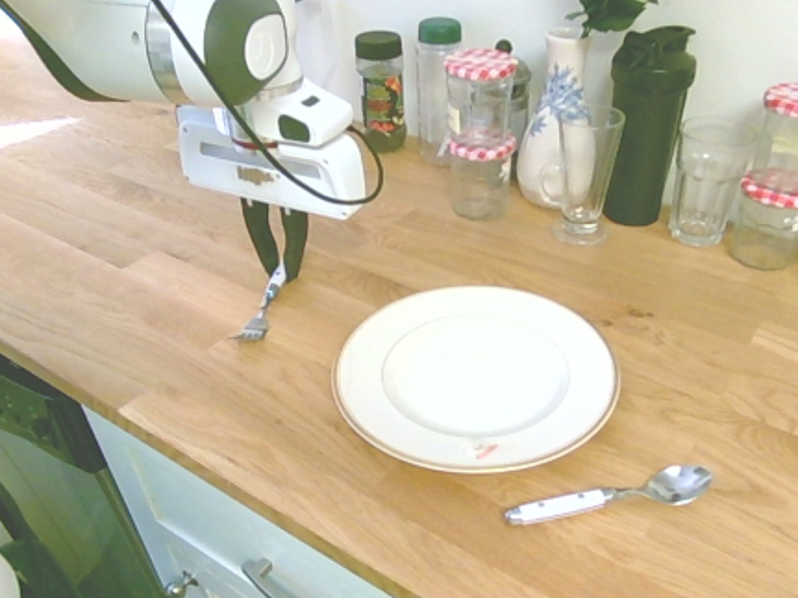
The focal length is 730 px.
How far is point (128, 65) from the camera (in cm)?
54.9
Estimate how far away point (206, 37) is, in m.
0.529
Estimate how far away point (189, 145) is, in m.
0.735
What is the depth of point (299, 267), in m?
0.786
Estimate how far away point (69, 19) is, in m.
0.539
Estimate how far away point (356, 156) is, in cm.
69.9
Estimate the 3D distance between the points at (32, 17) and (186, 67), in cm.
10.6
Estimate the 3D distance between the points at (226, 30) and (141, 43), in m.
0.064
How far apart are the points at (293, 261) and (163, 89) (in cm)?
24.8
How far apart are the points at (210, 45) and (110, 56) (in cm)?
8.2
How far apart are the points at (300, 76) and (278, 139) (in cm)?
6.5
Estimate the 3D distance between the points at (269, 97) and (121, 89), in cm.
12.6
